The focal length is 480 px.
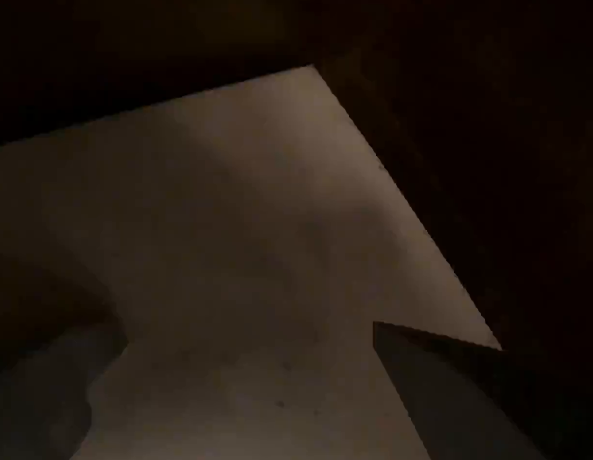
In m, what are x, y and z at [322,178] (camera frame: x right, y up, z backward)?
(0.009, 0.016, -0.153)

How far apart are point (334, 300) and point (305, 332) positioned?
0.57 inches

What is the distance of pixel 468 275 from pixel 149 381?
0.436 feet

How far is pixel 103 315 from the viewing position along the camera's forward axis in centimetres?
10.1

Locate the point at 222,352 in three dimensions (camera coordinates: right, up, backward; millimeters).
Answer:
(-17, -29, -111)

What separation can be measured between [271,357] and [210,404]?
1.9cm

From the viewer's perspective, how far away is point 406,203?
0.163m

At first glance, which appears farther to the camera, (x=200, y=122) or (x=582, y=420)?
(x=200, y=122)

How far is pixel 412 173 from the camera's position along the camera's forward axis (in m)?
0.200

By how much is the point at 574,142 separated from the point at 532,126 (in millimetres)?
16

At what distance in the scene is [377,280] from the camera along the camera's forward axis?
14.7 centimetres

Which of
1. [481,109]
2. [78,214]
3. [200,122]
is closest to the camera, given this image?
[78,214]

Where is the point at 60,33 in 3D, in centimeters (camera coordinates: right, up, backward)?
(-5.5, 4.7, -10.2)

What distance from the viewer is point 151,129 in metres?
0.124

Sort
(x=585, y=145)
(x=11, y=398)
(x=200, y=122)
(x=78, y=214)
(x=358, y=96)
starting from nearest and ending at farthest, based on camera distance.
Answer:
(x=11, y=398)
(x=78, y=214)
(x=200, y=122)
(x=585, y=145)
(x=358, y=96)

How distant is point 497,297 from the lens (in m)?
0.192

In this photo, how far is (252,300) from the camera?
0.119m

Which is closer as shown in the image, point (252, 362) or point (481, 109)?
point (252, 362)

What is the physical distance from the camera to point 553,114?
163 mm

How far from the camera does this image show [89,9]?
3.96 inches

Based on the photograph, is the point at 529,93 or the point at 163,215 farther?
the point at 529,93

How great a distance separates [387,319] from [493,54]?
0.103 metres

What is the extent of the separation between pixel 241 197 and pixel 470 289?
0.103 meters
